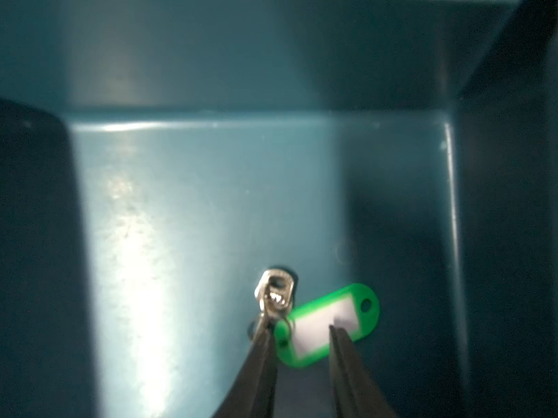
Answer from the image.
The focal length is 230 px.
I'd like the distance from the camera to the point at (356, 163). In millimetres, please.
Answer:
102
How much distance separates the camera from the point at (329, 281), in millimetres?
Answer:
100
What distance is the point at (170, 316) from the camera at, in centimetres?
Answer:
9.6
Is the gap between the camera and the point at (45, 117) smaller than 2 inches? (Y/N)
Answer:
N
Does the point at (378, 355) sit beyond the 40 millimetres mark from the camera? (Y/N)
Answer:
Y
